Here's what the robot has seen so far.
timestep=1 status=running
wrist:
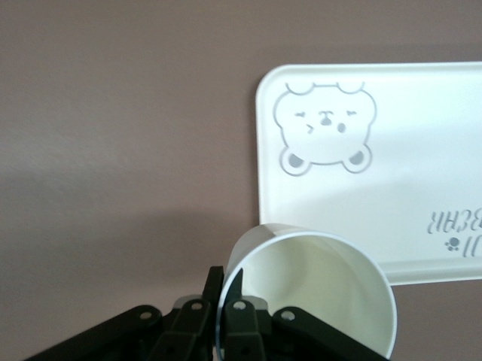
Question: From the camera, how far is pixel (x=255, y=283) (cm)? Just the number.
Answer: 20.1

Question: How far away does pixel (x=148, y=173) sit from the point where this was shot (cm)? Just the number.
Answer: 28.2

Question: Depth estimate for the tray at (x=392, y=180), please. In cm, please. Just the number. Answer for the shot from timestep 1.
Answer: 29.8

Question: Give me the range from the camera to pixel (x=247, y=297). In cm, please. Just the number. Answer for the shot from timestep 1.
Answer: 13.0

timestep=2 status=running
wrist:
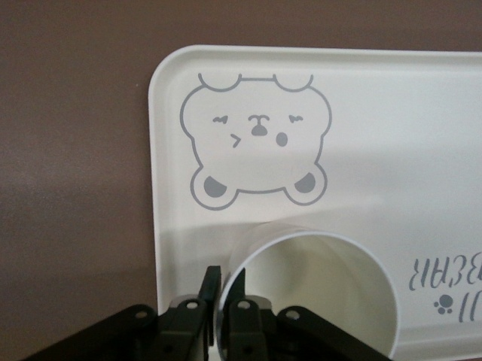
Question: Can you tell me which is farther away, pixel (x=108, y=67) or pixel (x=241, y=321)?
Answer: pixel (x=108, y=67)

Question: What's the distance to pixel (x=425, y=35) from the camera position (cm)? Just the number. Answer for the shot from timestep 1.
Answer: 28.7

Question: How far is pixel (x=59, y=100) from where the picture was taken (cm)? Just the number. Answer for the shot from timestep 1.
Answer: 26.9

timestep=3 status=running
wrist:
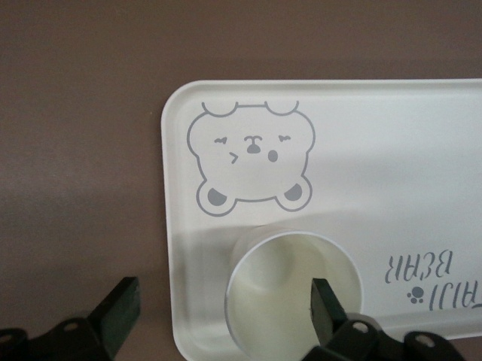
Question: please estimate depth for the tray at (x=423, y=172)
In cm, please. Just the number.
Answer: 25.4

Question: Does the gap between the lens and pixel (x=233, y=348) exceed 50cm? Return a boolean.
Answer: False

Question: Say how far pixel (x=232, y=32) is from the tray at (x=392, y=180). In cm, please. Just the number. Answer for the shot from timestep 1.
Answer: 21.6

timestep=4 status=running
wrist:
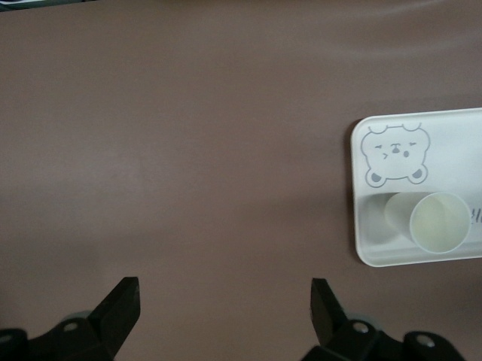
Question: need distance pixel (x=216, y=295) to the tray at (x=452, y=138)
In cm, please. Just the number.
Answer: 42.1

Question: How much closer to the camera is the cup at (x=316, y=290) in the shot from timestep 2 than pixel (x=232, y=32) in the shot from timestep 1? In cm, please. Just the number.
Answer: 8.0

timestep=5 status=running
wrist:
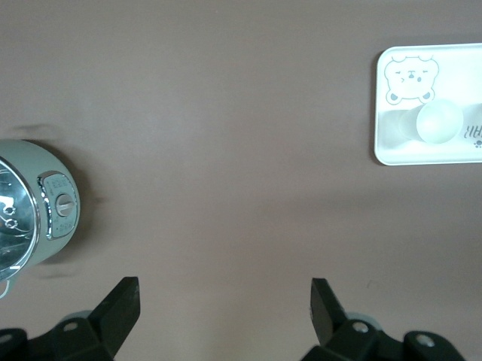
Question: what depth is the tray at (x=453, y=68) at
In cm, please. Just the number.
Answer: 54.9

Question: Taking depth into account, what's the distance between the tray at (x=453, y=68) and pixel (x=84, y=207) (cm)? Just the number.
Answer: 78.0

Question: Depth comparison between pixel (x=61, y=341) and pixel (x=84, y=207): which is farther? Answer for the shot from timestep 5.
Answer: pixel (x=84, y=207)

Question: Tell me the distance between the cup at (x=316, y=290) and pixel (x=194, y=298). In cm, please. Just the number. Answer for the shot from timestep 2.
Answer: 10.0

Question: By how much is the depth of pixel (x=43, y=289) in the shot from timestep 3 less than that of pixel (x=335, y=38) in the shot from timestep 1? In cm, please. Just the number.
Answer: 6.1

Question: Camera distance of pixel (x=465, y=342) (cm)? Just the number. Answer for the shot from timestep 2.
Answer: 22.1

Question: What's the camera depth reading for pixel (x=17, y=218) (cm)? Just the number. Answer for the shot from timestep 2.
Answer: 18.2

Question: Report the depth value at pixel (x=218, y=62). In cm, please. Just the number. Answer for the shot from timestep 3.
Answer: 23.4

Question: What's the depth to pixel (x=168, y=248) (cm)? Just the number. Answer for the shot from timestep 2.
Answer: 19.1

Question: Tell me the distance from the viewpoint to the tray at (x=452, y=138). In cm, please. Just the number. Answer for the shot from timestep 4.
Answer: 42.6

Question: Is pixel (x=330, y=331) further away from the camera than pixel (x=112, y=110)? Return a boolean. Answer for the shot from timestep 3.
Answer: False

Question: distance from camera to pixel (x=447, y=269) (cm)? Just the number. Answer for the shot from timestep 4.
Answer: 44.6

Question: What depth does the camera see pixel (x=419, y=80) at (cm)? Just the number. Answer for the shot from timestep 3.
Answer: 24.4

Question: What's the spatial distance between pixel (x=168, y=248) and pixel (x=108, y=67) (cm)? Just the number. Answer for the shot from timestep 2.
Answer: 12.4

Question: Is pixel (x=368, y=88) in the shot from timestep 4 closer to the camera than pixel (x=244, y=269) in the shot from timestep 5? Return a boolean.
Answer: True

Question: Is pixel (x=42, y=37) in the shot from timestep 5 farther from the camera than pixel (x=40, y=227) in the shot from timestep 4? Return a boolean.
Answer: True

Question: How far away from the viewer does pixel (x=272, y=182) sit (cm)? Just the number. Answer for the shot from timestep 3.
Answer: 23.8

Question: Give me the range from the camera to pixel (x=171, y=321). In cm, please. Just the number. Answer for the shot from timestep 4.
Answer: 44.3

